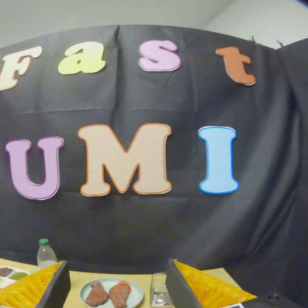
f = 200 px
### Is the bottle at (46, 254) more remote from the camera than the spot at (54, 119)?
nope

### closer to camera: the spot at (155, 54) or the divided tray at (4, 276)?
The divided tray at (4, 276) is closer.

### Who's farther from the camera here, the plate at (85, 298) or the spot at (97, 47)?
The spot at (97, 47) is further.

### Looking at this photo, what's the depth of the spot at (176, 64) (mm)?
It's roughly 805 millimetres from the lens.

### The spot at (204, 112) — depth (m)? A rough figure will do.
It's about 0.80 metres away.

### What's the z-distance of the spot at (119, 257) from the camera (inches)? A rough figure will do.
About 29 inches from the camera.

